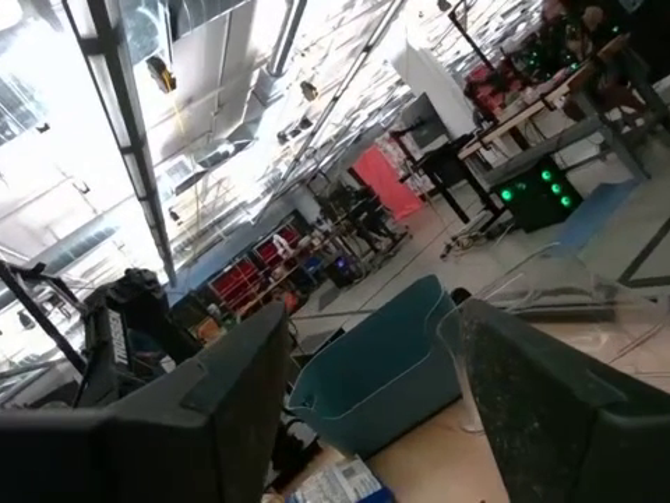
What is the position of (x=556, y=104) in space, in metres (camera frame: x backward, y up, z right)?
(-2.998, 0.974, 1.463)

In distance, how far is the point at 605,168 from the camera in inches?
135.59

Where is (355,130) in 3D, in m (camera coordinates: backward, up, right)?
(-4.932, 1.314, 0.219)

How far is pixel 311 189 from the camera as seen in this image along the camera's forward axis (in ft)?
16.207

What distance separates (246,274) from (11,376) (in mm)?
2271

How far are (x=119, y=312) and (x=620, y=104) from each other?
346.5cm

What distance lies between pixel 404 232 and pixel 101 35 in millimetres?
3534

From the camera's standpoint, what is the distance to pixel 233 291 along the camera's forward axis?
4.835 meters

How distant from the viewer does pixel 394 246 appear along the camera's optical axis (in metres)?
4.986

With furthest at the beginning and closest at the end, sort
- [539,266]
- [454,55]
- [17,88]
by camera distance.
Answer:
[454,55], [17,88], [539,266]

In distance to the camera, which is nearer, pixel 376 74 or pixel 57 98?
pixel 57 98

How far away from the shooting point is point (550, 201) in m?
3.356

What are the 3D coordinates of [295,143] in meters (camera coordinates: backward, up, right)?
(-4.880, 1.167, -0.430)

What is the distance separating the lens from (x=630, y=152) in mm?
2912

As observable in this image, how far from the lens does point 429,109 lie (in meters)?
3.515

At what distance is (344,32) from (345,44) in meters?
0.108

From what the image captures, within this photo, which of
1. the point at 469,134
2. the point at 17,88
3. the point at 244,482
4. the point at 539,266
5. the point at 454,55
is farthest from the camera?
the point at 454,55

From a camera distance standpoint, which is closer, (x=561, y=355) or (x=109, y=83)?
(x=561, y=355)

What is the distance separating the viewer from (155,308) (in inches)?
27.14

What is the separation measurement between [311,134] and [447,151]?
182.0cm

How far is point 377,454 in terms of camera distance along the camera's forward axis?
0.587 meters

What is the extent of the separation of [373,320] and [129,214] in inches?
166.20

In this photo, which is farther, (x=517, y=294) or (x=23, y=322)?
(x=23, y=322)
